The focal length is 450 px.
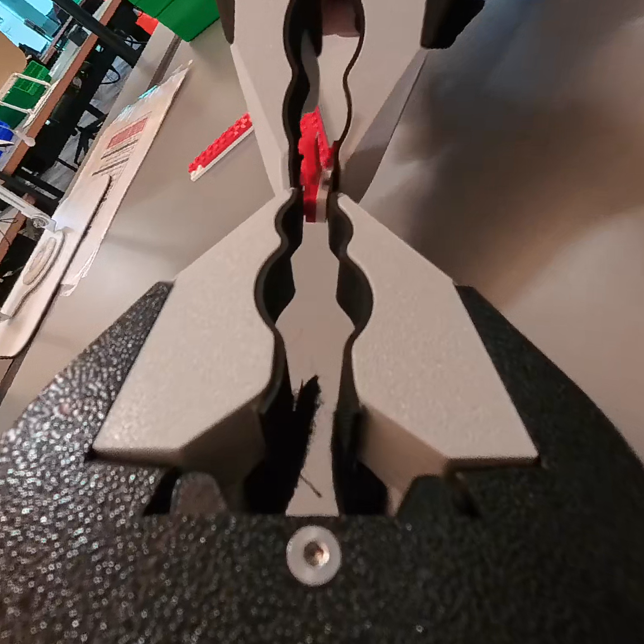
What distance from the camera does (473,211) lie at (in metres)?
0.170

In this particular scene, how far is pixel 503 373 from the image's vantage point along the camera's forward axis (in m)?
0.079

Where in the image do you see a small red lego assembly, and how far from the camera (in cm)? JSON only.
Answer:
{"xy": [311, 165], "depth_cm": 13.5}

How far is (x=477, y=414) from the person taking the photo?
0.074m

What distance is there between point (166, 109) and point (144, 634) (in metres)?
0.529

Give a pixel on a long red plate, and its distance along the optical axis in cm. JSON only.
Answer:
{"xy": [220, 148], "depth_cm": 32.8}

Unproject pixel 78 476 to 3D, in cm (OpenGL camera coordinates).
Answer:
(-3.3, -2.0, -6.5)

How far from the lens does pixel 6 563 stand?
0.188 ft

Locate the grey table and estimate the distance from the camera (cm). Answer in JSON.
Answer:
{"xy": [643, 171], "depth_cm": 13.5}

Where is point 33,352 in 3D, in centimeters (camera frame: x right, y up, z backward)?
(-27.3, -2.2, -43.0)

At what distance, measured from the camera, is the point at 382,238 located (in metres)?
0.108

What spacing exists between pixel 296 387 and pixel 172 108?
1.376 ft

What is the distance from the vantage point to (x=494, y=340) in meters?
0.085

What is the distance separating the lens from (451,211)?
6.93 inches

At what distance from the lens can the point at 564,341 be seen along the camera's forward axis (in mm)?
135
